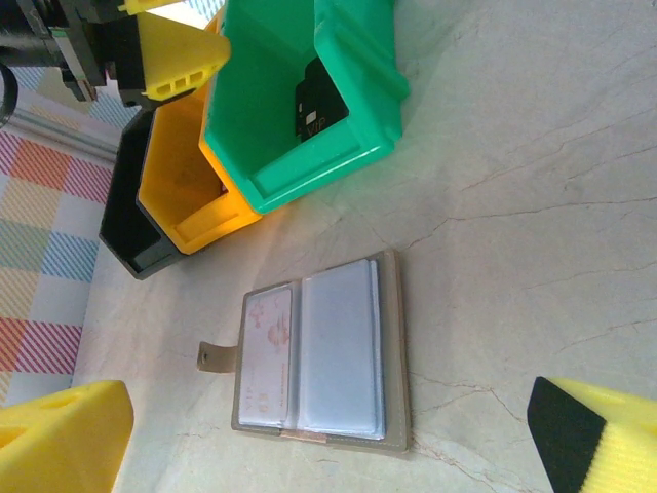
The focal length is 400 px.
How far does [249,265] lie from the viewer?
0.35 m

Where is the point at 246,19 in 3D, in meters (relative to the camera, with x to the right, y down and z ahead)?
(-0.061, -0.181, 0.316)

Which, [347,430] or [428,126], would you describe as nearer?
[347,430]

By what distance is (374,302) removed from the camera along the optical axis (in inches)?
8.86

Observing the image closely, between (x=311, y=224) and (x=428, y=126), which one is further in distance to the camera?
(x=311, y=224)

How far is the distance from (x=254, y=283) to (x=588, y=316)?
24.1 centimetres

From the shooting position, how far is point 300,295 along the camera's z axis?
27.7 cm

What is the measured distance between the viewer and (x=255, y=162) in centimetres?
29.1

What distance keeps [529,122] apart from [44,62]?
0.823ft

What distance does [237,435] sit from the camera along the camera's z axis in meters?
0.30

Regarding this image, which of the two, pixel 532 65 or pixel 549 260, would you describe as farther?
pixel 532 65

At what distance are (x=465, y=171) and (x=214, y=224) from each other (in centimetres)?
20.7

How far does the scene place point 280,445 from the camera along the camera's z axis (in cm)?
26.2

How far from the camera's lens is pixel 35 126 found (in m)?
0.79

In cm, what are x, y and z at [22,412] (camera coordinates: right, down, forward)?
(-5.6, 3.1, 7.5)

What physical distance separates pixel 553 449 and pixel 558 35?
193 millimetres

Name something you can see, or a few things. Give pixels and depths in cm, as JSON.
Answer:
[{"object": "green bin", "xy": [262, 87], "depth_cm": 31.6}, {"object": "card holder", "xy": [318, 354], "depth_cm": 24.5}, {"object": "pale card", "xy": [265, 354], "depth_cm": 28.5}, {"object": "yellow bin", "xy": [190, 185], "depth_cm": 38.3}]

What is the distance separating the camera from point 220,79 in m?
0.29
